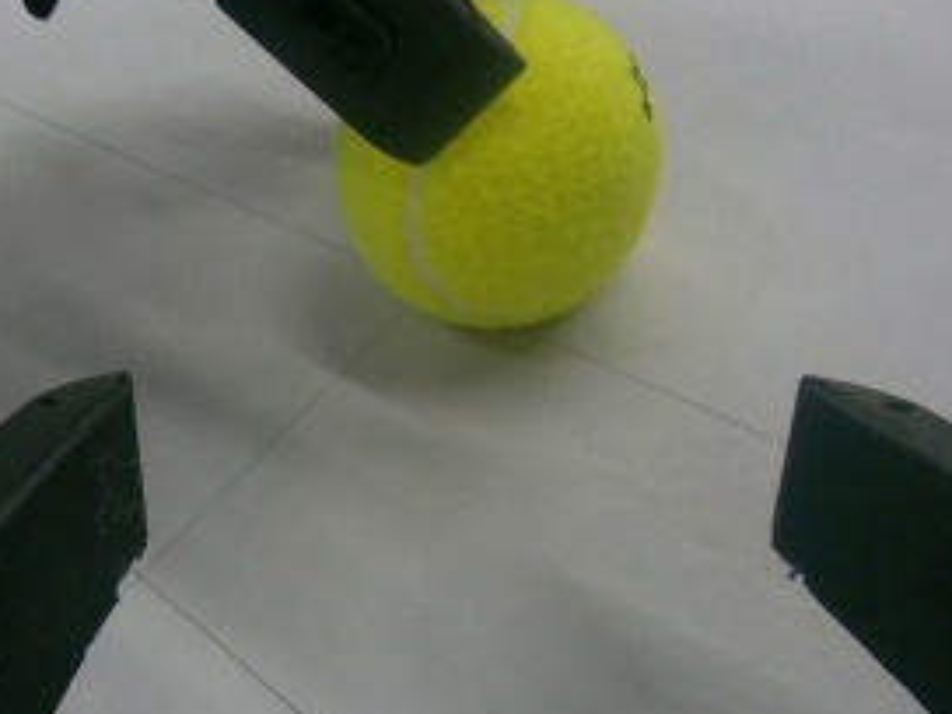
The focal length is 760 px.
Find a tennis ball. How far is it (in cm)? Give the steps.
Location: (495, 229)
Opposite edges: (392, 290), (626, 50)
Size in pixels = sqrt((626 - 392)**2 + (290 - 50)**2) = 335 px
True size ~ 6.2 cm
Distance from the camera = focal length * true size / size in pixels = 760 * 6.2 / 335 = 14.1 cm
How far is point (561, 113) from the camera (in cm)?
12.9
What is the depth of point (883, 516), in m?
0.07
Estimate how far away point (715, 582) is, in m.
0.13
